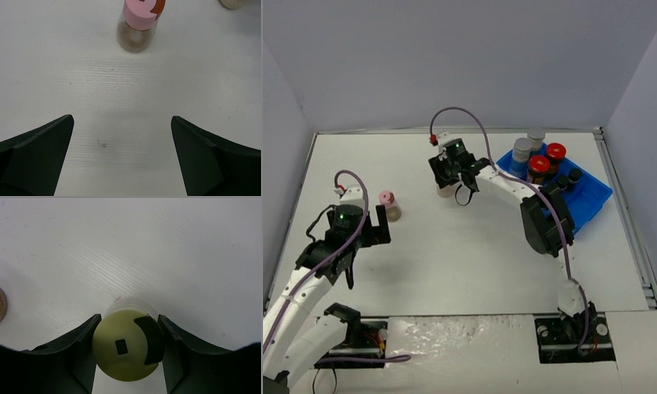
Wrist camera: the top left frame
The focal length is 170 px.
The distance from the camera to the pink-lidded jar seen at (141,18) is 188 millimeters.
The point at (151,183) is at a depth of 286 millimeters.
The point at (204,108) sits 299 millimeters from the camera.
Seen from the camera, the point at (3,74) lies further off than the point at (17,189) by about 191 millimeters.
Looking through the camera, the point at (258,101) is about 311 millimeters away.
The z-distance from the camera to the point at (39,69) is 273 millimeters.
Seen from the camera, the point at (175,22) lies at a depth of 299 millimeters.
